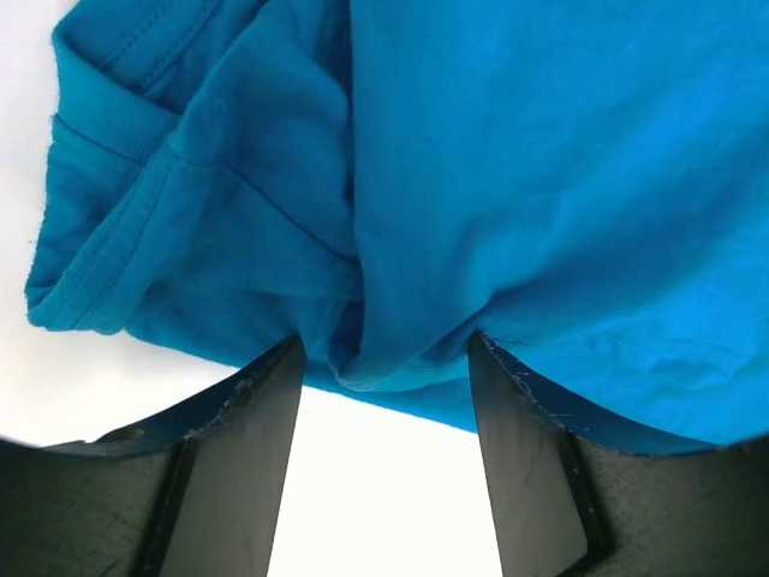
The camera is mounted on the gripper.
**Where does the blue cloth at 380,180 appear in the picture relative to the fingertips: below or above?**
above

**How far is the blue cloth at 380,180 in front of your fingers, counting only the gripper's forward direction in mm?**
15 mm

